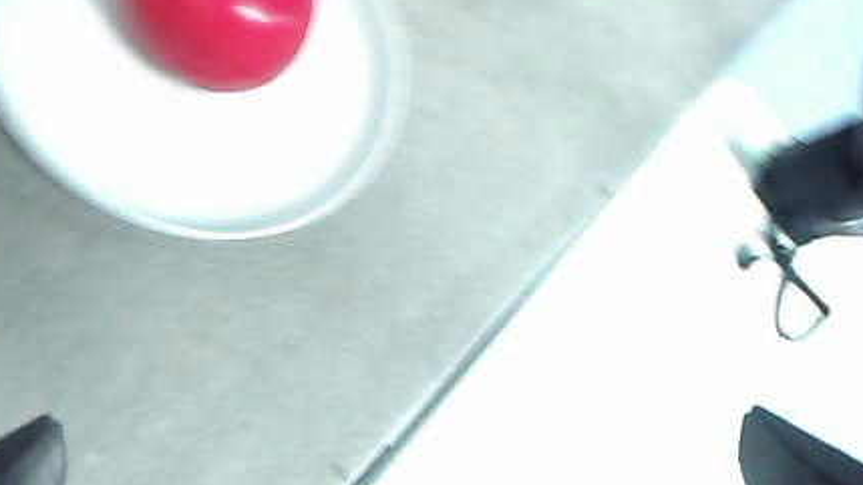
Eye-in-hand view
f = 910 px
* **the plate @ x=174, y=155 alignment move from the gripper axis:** left by 10.0 centimetres / down by 4.1 centimetres
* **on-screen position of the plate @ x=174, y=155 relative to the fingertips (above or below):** above
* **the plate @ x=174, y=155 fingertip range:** 28.9 centimetres
